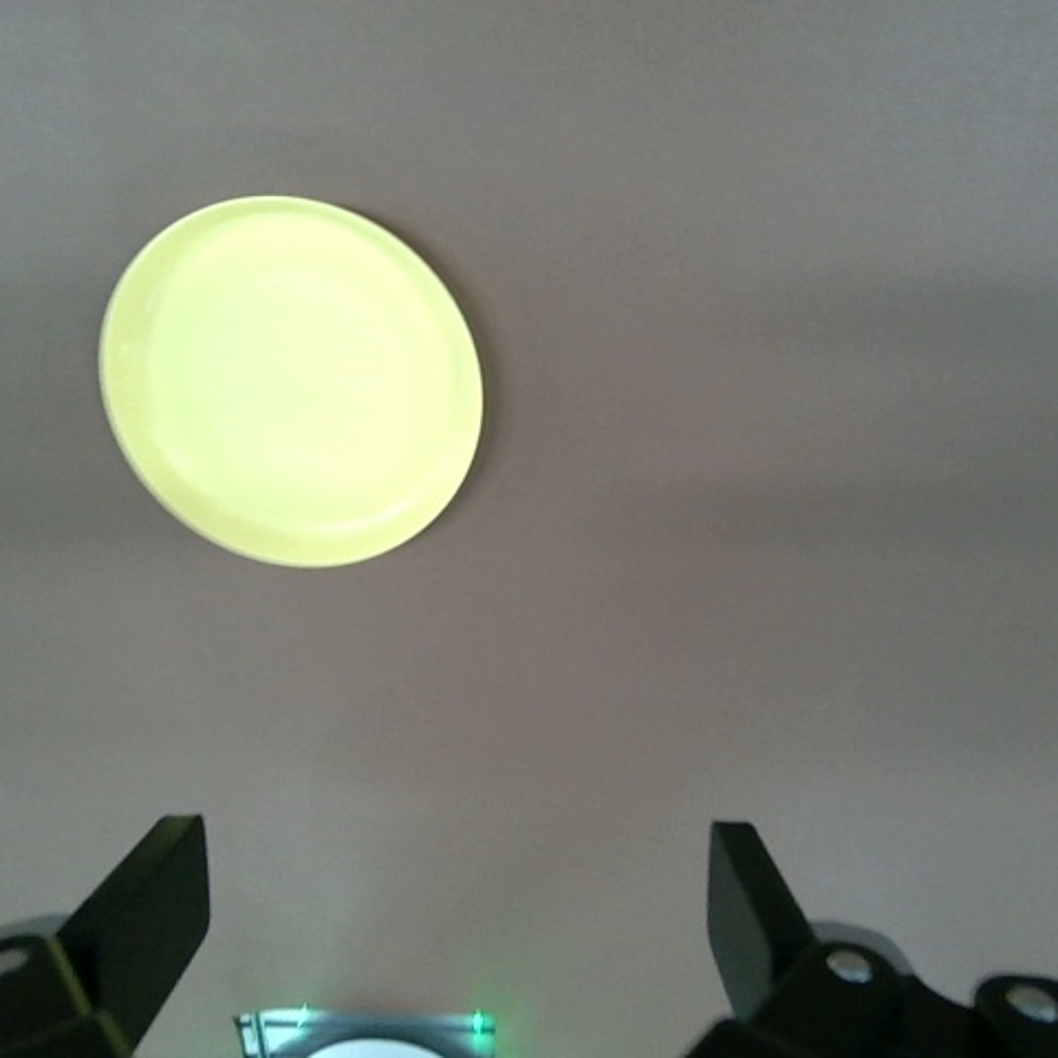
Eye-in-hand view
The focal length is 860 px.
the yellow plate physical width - 0.188 m
